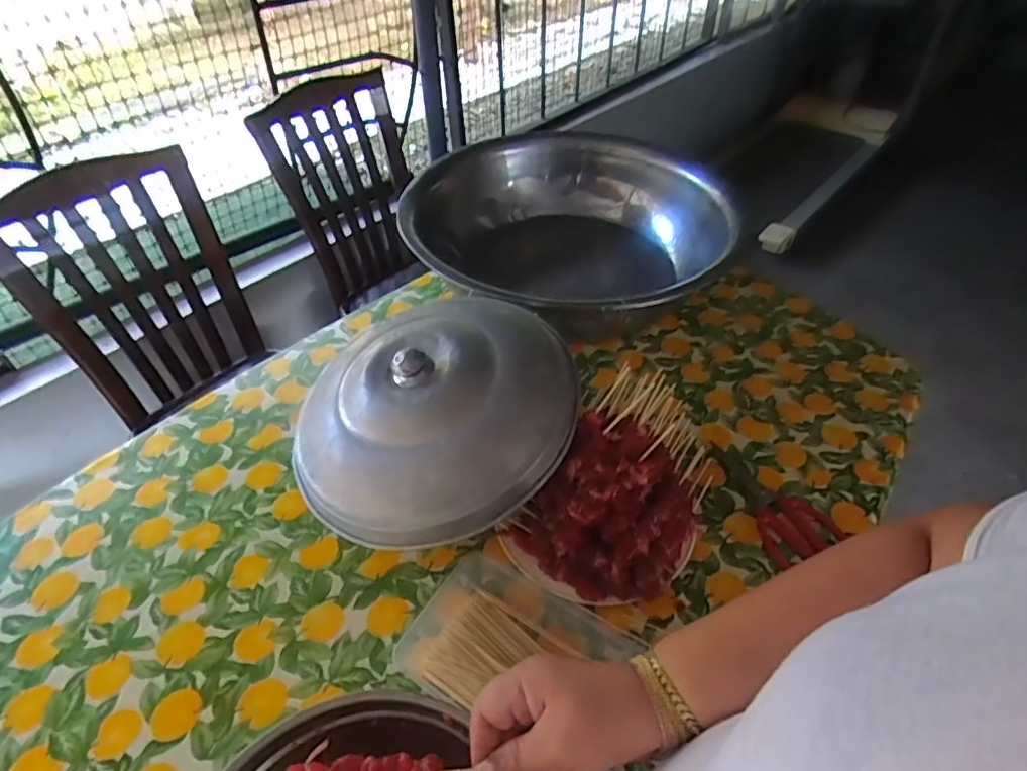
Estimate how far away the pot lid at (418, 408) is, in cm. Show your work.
Opposite edges: (295, 423), (575, 423)
Actual size: about 33.6 cm
Apparent size = 575 - 295 = 280 px
Focal length: about 590 px
Depth = focal length * actual size / apparent size = 590 * 33.6 / 280 = 70.8 cm
